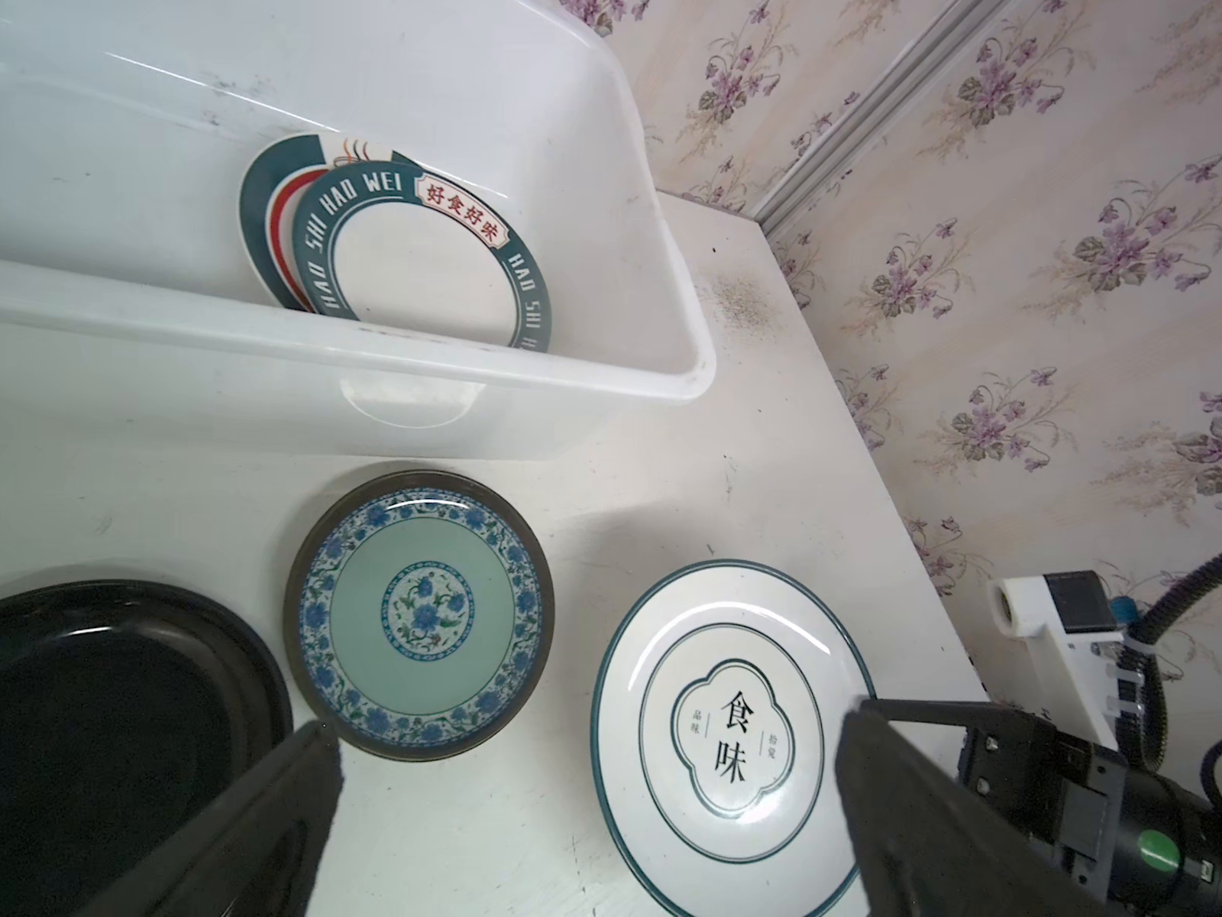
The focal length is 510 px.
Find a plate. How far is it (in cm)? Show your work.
Location: (417, 603)
Edges: (285, 615), (553, 615)
Size in the image = 553 - 285 = 268 px
Physical size ~ 14.8 cm
Depth = focal length * physical size / size in the image = 510 * 14.8 / 268 = 28.2 cm
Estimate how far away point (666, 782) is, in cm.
29.6
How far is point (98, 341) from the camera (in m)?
0.179
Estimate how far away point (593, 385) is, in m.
0.248
